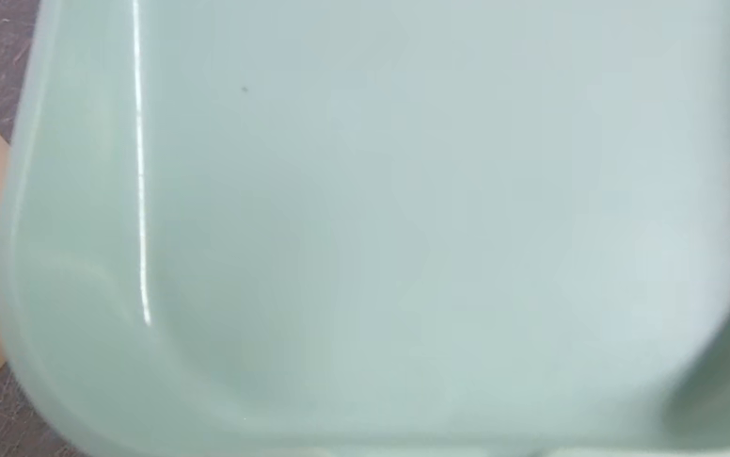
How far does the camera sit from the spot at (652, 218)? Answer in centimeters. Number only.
11.0

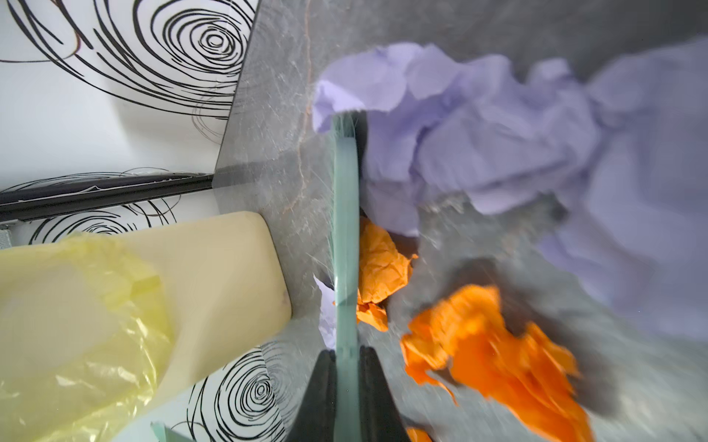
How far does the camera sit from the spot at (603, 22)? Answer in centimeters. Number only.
7.6

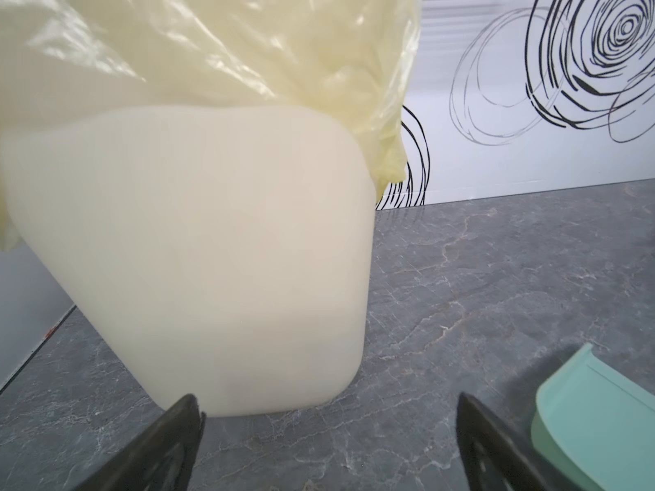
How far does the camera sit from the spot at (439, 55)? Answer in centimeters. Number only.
44.6

